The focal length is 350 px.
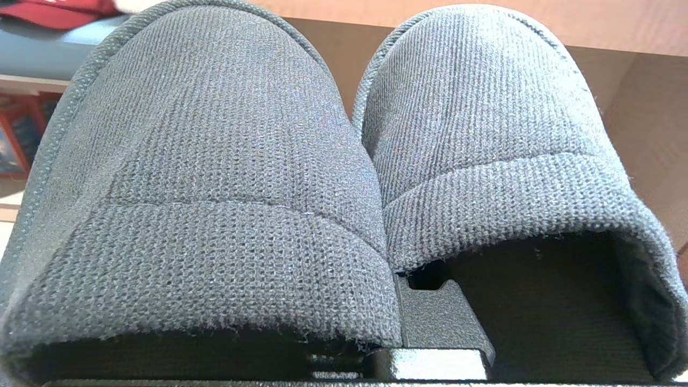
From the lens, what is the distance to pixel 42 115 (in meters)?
1.00

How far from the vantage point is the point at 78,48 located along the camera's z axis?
2.293ft

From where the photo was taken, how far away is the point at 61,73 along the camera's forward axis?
2.376 feet

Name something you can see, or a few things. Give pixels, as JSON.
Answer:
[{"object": "slippers", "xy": [344, 177]}]
